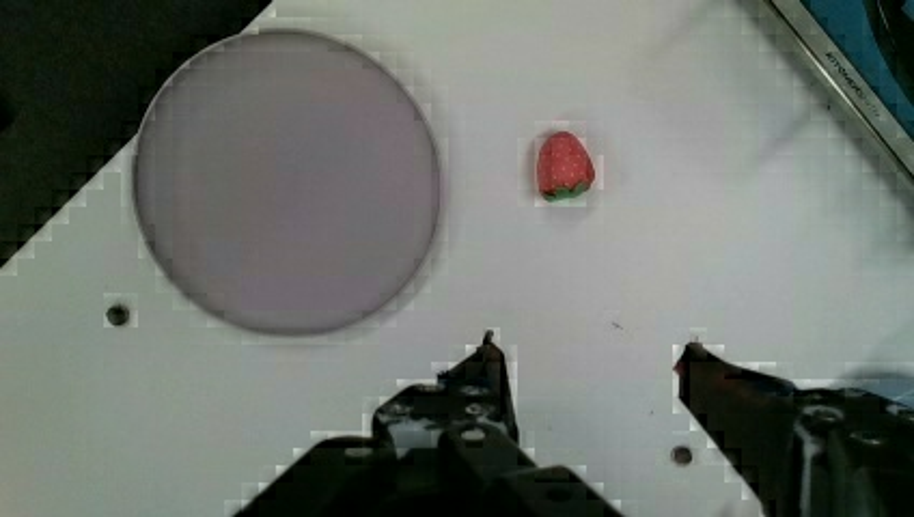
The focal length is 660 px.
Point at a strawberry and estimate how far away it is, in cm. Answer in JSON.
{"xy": [563, 164], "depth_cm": 50.3}
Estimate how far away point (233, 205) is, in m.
0.48
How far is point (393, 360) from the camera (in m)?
0.51
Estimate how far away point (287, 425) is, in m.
0.50
